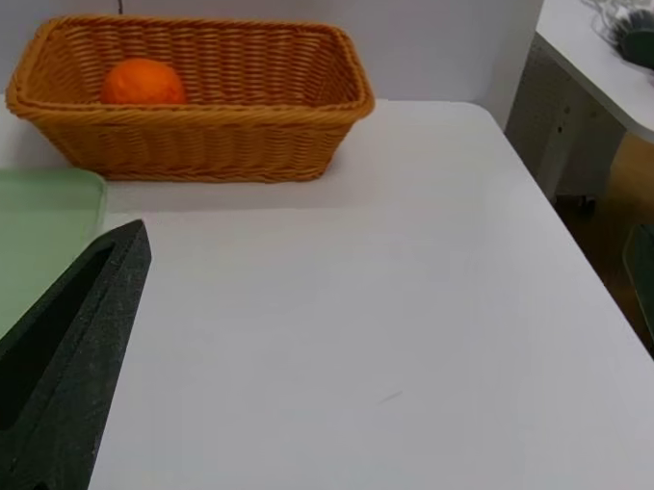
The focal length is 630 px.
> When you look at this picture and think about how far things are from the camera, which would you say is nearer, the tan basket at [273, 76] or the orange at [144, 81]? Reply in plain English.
Of the tan basket at [273, 76] and the orange at [144, 81], the lower depth value goes to the orange.
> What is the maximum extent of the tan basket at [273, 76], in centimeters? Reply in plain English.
The real-world length of the tan basket at [273, 76] comes to approximately 28.5 cm.
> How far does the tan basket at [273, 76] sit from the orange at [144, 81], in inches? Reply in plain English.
Measured in 3D, the distance from the orange at [144, 81] to the tan basket at [273, 76] is 6.3 in.
